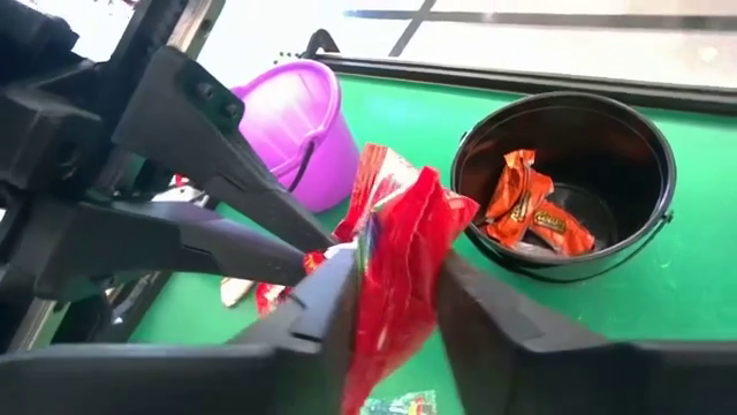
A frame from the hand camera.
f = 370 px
How far does the camera sit from the black cup located at [582, 173]? No need to be exact. Approximately 35 centimetres.
I want to know how far the black cup located at [582, 173] is from the spot at [343, 363]. No need to be exact. I get 34 centimetres.
What's the z-distance of the spot at [343, 363] from the camera? No need to be exact. Estimated at 8 centimetres.
Report the point-to-point distance between the spot at [501, 234] and the spot at [323, 272]. No need to be exact. It comes to 30 centimetres.
what depth is the spot at [673, 130] at
No need to be exact. The camera is 36 centimetres from the spot at [673, 130].
How far does the camera sit from the spot at [323, 272]? No need to be exact. Somewhere near 9 centimetres.
Can you tell how far the spot at [158, 292] is from the camera? No need to be exact. Somewhere near 54 centimetres.
